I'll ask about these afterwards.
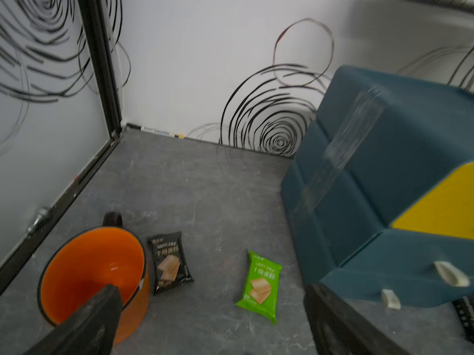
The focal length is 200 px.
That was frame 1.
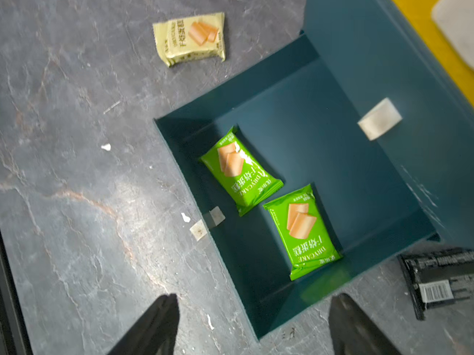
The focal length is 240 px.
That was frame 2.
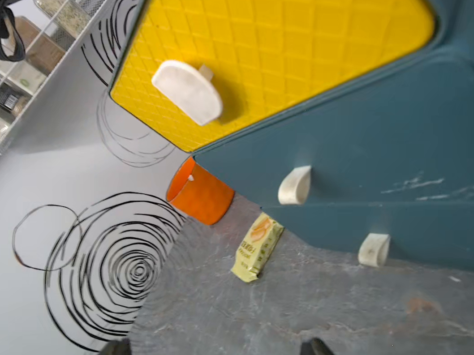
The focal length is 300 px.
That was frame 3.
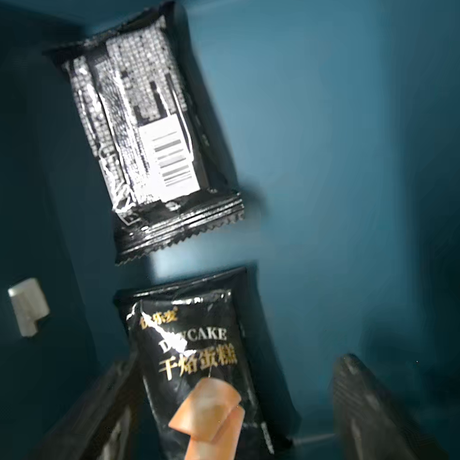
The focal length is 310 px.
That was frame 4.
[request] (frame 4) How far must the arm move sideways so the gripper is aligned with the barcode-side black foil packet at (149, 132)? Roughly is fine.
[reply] Left 3 cm
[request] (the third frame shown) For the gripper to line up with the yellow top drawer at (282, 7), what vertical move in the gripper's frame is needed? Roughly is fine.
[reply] Up 9 cm
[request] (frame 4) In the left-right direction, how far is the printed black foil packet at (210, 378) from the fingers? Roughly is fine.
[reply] Left 1 cm
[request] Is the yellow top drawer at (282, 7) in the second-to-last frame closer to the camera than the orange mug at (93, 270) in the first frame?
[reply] Yes
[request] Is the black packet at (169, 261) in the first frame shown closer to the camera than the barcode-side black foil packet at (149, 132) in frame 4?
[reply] No
